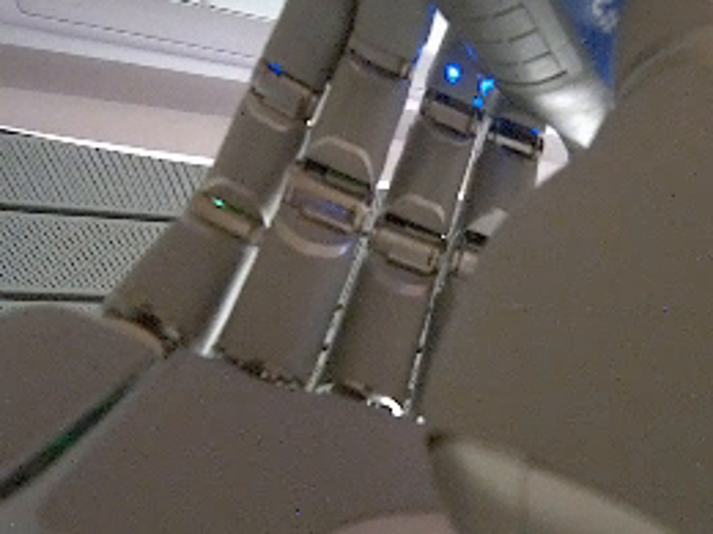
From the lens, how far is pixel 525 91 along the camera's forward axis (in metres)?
0.10

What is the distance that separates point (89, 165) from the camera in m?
1.52

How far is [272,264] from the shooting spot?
0.360ft

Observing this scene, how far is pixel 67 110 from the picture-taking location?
73.0cm

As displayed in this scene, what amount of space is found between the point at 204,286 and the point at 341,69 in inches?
1.78

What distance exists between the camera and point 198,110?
732mm

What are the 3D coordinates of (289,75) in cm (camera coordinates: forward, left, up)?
(11.8, 1.2, 3.4)

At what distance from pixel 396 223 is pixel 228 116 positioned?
65.5 cm

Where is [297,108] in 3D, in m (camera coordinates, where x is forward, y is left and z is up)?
(0.118, 0.010, 0.028)

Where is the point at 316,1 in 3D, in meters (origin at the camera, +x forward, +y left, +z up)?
(0.120, 0.007, 0.048)

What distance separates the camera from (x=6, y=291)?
137.8cm

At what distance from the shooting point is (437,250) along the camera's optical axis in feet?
0.39

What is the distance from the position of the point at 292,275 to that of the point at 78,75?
0.68m

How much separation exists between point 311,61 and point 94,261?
1.43 metres

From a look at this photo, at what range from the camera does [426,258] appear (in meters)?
0.12

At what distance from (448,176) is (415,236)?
0.01 m

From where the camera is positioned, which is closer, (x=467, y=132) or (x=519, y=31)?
(x=519, y=31)

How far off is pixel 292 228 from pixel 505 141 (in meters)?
0.05

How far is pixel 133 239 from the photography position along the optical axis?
147.0cm
